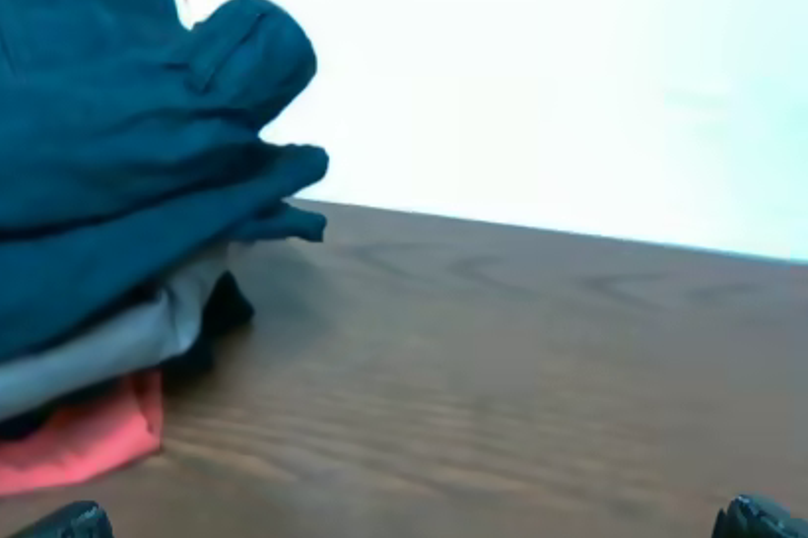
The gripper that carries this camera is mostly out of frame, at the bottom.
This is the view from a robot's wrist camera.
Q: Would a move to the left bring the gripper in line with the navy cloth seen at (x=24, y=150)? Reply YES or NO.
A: YES
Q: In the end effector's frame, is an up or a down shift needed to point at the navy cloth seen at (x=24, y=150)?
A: up
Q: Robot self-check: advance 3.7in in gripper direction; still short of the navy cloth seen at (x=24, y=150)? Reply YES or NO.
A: YES
